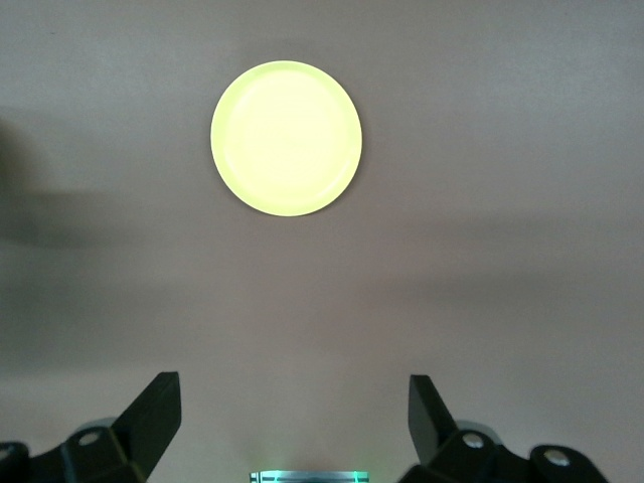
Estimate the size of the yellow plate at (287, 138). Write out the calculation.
True size ≈ 18.7 cm
Edge pixels: (286, 60), (286, 215)
Size in pixels = 215 − 60 = 155 px
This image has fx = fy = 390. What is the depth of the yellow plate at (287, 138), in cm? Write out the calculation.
Depth = focal length × true size ÷ size in pixels = 390 × 18.7 ÷ 155 = 47.1 cm
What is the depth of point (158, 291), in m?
0.54
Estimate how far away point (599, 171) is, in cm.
49.7
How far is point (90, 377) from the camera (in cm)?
57.5
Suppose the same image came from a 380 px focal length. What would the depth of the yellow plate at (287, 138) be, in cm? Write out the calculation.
Depth = focal length × true size ÷ size in pixels = 380 × 18.7 ÷ 155 = 45.8 cm
